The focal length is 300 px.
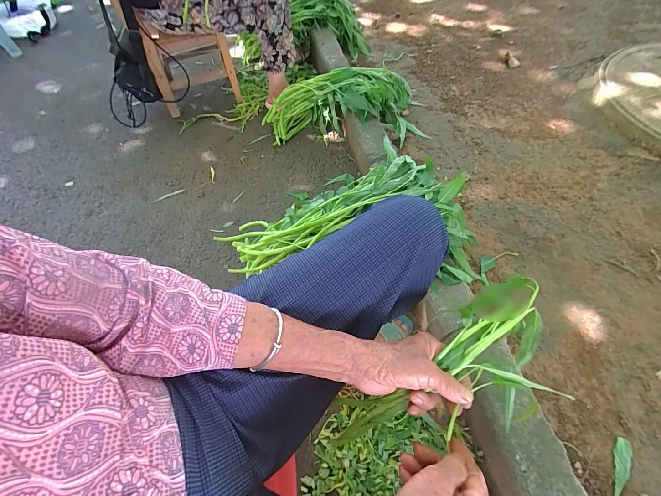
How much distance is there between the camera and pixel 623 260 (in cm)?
77.3

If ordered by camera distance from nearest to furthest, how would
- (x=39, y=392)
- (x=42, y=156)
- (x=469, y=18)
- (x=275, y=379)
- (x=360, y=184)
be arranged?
(x=39, y=392) → (x=275, y=379) → (x=360, y=184) → (x=42, y=156) → (x=469, y=18)

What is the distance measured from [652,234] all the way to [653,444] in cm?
56.1

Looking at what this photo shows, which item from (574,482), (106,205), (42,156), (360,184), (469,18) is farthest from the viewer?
(469,18)

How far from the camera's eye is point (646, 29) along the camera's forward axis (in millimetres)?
1566

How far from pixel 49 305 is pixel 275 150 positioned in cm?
99.7

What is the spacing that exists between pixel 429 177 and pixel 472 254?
0.809ft

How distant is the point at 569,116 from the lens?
1146 millimetres

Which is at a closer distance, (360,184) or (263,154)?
(360,184)

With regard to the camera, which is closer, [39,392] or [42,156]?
[39,392]

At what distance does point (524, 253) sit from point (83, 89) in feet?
6.048

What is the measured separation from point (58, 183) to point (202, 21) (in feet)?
2.379

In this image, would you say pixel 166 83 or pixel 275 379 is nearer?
pixel 275 379

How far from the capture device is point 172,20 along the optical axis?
92.2cm

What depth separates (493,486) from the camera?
559 mm

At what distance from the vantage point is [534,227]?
0.839 metres

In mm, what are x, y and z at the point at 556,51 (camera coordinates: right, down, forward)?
(1067, -925, 1425)

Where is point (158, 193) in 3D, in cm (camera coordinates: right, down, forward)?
(-56.9, -18.2, 99.9)

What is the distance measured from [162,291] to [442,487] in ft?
0.953

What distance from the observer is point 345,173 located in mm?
1027

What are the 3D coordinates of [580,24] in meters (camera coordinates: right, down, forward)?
(1.304, -1.168, 1.579)

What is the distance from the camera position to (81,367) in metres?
0.206

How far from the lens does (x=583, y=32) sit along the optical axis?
1.526 metres
